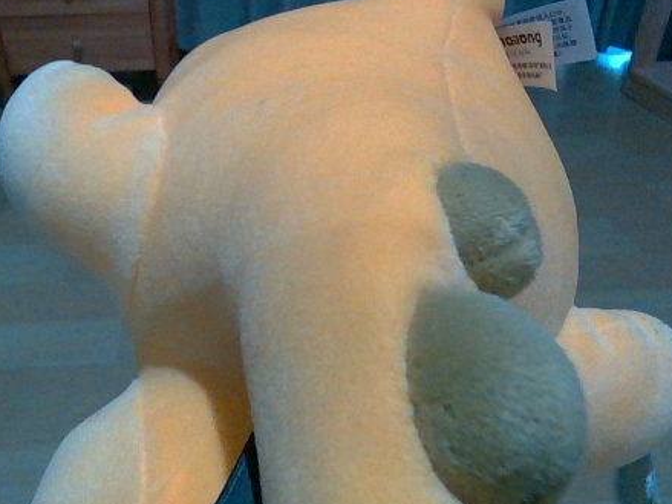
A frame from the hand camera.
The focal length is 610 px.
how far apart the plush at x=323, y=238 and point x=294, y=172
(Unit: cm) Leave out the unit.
1.5
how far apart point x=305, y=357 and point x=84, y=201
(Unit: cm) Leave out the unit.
7.4
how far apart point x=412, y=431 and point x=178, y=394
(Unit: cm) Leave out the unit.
6.9
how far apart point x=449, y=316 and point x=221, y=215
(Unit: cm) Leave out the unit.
4.5
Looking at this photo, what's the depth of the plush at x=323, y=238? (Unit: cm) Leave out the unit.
7.3
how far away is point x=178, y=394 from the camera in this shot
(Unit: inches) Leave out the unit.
4.7
